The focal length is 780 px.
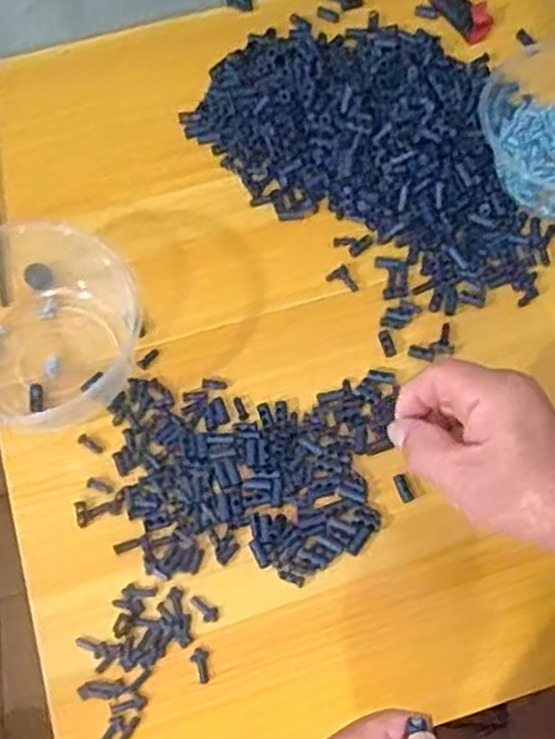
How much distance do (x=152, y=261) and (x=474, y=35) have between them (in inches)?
12.44

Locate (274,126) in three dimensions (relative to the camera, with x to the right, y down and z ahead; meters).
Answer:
(0.001, -0.174, 0.613)

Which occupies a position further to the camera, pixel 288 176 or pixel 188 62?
pixel 188 62

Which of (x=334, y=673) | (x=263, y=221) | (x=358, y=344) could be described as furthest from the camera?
(x=263, y=221)

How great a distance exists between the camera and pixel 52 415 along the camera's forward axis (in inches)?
20.87

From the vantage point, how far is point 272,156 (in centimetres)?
60.8

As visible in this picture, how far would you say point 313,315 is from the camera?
1.816 ft

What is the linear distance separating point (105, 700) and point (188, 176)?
1.241 feet

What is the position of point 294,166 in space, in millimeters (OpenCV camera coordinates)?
(15, -143, 600)

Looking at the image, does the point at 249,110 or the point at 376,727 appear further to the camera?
the point at 249,110

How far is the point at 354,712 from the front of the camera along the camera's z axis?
0.427m

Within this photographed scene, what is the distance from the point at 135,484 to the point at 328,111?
0.303 metres

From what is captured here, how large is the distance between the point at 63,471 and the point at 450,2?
0.479 meters

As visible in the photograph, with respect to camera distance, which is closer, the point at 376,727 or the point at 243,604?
the point at 376,727

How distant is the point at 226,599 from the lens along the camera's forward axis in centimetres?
46.3

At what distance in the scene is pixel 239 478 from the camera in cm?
49.5

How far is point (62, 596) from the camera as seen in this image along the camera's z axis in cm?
47.2

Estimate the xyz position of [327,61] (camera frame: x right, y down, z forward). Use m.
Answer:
(0.040, -0.223, 0.625)

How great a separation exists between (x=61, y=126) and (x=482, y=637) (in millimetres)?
485

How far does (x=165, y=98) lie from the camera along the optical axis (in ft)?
2.125

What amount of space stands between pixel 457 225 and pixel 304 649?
31.2 cm

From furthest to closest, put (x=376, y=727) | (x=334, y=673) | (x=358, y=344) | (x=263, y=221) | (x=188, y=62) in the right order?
(x=188, y=62) > (x=263, y=221) > (x=358, y=344) > (x=334, y=673) > (x=376, y=727)

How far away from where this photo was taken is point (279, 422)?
51.2 cm
